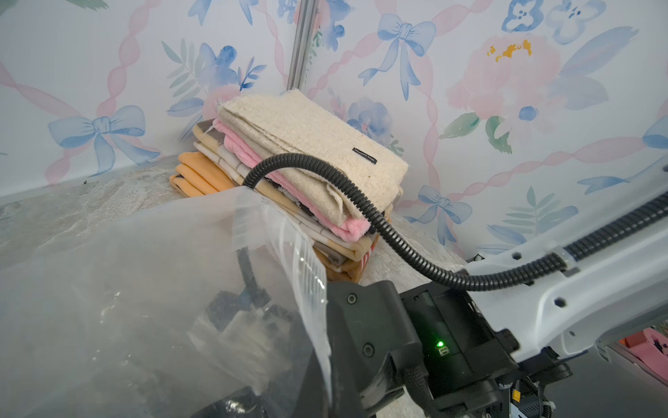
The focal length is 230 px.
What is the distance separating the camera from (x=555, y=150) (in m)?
0.50

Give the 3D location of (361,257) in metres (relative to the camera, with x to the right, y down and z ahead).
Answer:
(0.046, 0.078, 0.397)

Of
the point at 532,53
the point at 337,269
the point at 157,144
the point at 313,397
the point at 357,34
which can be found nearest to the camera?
the point at 313,397

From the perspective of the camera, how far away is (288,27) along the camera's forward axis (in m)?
0.66

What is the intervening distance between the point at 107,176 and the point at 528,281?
2.101 feet

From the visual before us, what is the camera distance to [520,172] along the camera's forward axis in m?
0.54

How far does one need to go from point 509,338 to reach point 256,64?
0.74 meters

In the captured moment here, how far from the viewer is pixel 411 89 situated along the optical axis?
1.997 feet

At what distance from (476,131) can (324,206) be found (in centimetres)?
43.4

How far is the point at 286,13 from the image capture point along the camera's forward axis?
2.088ft

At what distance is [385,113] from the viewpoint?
66.6 centimetres

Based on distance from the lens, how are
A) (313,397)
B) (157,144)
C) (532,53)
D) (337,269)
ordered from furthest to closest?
(157,144) > (532,53) > (337,269) > (313,397)

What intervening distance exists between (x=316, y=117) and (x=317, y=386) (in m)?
0.47

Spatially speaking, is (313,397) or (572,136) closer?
(313,397)

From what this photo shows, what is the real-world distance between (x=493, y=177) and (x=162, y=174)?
76.0 cm

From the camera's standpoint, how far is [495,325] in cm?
13.0

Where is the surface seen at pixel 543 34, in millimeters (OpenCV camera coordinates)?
(389, -302, 448)

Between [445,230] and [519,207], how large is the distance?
18.1cm

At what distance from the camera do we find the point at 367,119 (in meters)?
0.70

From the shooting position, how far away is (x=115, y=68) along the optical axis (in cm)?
41.5

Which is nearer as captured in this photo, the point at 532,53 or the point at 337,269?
the point at 337,269

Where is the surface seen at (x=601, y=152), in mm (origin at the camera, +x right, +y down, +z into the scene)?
(512, -102, 461)

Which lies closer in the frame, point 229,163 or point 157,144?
point 229,163
